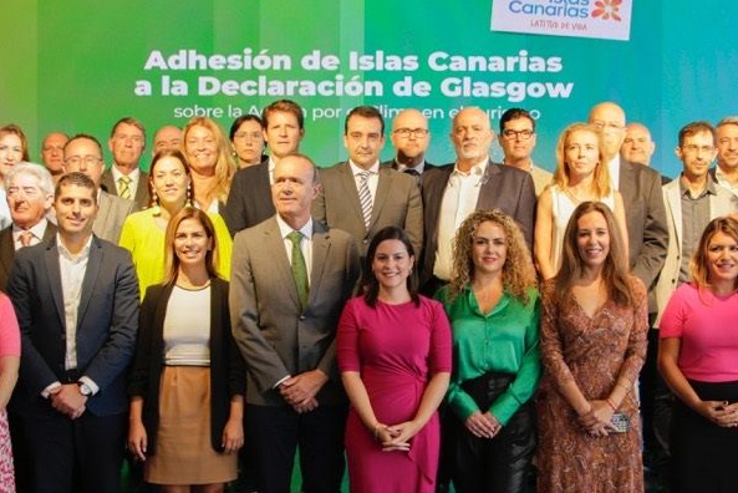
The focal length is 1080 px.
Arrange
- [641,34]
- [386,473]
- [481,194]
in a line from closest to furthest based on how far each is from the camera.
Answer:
1. [386,473]
2. [481,194]
3. [641,34]

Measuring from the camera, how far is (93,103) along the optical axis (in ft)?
24.3

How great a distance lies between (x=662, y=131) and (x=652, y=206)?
222cm

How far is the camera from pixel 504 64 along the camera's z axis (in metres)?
7.35

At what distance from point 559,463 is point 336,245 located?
1247mm

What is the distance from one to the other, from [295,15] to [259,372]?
3.71 meters

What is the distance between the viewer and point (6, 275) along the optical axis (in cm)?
476

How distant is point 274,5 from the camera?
24.1 feet

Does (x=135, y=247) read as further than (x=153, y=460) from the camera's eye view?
Yes

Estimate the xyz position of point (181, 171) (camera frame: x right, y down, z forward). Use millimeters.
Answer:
(-868, -346, 5026)

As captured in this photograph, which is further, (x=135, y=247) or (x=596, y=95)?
(x=596, y=95)

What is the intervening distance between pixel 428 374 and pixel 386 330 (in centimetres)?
25

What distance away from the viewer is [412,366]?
4.10m

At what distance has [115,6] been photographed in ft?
24.3

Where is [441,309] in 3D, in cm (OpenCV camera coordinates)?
(28, 25, 417)

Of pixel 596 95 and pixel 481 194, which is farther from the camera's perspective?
pixel 596 95

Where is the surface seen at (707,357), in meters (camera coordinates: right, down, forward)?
(1.32, 0.44, 4.15)

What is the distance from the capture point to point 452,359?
420cm

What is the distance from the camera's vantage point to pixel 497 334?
416 cm

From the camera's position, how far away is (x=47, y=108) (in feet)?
24.4

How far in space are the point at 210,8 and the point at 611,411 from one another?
4.44 m

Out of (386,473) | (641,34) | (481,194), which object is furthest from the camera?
(641,34)

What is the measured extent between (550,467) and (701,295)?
903mm
